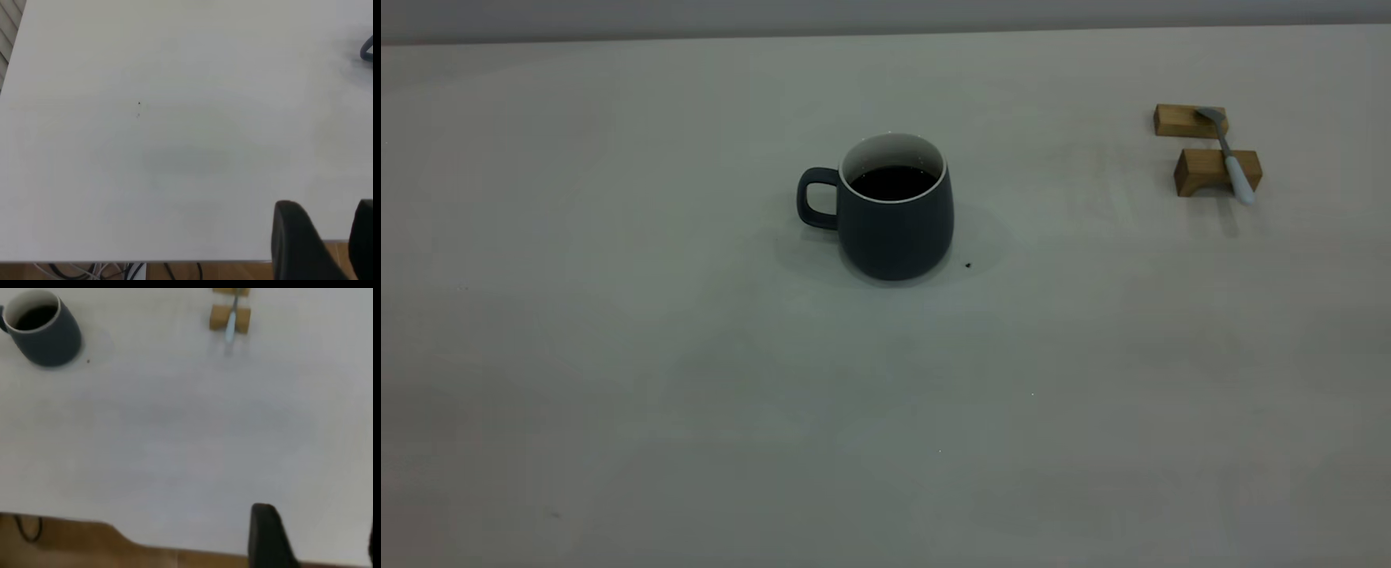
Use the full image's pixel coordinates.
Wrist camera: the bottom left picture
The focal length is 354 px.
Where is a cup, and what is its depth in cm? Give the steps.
Pixel: (49, 337)
Opposite edges: (18, 347), (66, 306)
Size in pixels = √((66 - 18)² + (347 - 306)²) = 63 px
Real size ≈ 9.0 cm
Depth = focal length · real size / size in pixels = 354 · 9.0 / 63 = 50.6 cm
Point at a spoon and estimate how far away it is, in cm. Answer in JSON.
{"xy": [231, 325], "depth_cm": 54.1}
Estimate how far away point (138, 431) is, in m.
0.508
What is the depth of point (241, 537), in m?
0.452
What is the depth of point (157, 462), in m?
0.490
